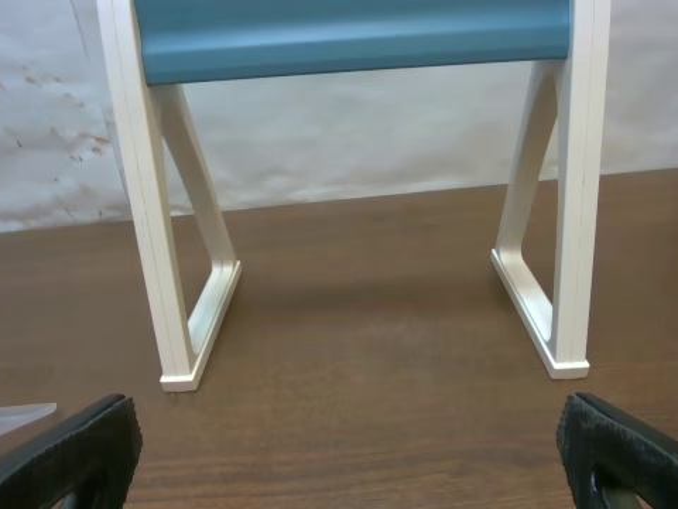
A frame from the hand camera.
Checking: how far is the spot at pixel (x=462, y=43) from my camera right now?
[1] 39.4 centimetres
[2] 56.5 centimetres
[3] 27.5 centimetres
3
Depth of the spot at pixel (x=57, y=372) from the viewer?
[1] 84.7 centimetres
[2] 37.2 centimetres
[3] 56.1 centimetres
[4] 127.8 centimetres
2
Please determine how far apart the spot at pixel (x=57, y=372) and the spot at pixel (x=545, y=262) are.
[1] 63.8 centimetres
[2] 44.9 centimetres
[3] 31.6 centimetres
2
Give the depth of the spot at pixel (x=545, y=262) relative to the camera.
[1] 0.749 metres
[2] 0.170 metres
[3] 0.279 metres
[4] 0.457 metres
4
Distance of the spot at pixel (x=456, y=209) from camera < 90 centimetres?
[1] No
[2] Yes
2
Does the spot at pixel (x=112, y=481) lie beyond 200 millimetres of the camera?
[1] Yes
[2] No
2
